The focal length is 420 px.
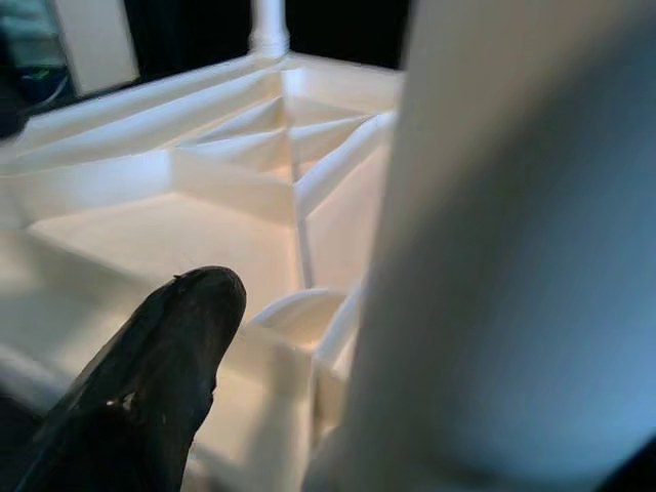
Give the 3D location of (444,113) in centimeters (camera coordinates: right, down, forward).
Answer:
(1.7, -1.9, 6.2)

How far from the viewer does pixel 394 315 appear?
2.61 inches

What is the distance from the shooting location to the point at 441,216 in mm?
60

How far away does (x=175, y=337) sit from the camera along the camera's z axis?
68 mm

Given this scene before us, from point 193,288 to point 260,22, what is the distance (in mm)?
516

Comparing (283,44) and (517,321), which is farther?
(283,44)

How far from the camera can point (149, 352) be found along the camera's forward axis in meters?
0.064

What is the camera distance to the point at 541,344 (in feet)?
0.179

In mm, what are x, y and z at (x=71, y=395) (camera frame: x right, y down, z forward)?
(-37, 22, 58)

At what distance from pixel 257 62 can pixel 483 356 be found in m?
0.498

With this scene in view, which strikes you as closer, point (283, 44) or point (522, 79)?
point (522, 79)

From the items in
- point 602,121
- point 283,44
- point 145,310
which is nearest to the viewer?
point 602,121

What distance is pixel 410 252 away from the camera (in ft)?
0.210

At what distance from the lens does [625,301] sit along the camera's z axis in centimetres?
5.2

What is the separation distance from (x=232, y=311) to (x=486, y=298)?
5.1 cm

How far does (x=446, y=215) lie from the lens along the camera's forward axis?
0.059m

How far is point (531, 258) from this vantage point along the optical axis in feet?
0.175

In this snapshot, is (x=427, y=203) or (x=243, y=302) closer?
(x=427, y=203)

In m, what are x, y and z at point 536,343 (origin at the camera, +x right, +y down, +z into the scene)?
(0.028, 0.014, 0.055)

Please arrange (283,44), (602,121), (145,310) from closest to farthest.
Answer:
(602,121)
(145,310)
(283,44)

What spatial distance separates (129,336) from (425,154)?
0.182 feet

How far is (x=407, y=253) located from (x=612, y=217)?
0.089ft

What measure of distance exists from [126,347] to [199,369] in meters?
0.013
